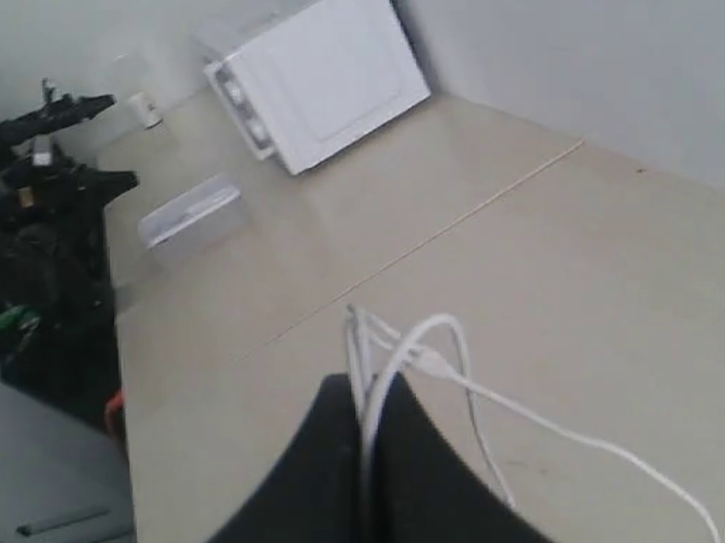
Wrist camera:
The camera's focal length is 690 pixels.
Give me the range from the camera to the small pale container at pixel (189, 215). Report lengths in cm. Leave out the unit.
119.1
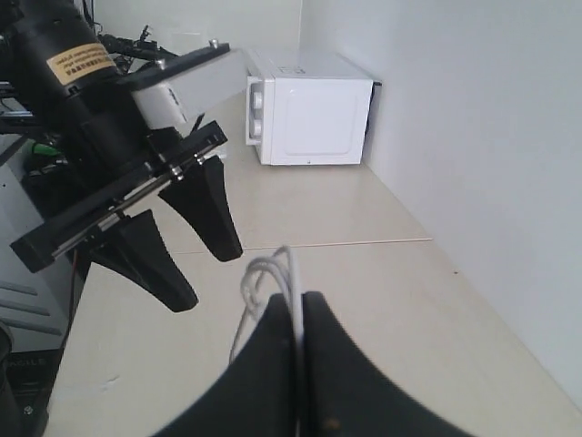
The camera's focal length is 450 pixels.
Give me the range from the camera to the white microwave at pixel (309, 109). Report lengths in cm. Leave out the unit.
124.5
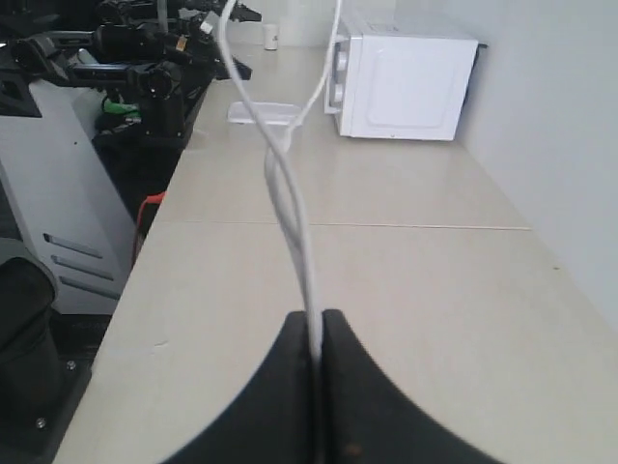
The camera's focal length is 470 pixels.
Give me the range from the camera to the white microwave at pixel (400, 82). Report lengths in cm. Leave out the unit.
117.9
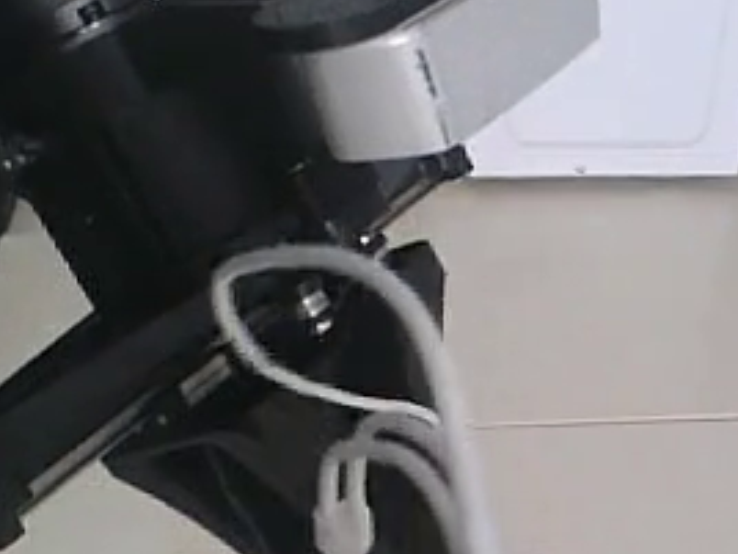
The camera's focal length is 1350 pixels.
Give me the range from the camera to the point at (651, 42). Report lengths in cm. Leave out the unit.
125.3
